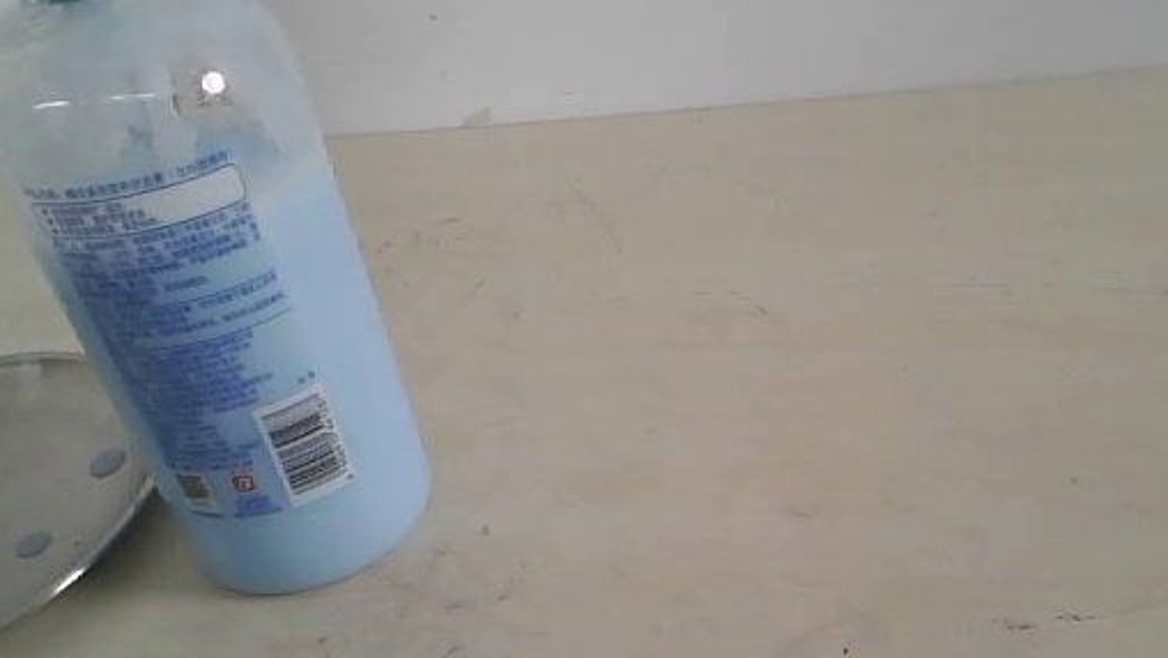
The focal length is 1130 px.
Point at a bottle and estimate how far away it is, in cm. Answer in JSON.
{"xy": [233, 332], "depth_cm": 32.2}
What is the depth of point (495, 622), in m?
0.356
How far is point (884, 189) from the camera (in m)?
0.548
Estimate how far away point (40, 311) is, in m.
0.591
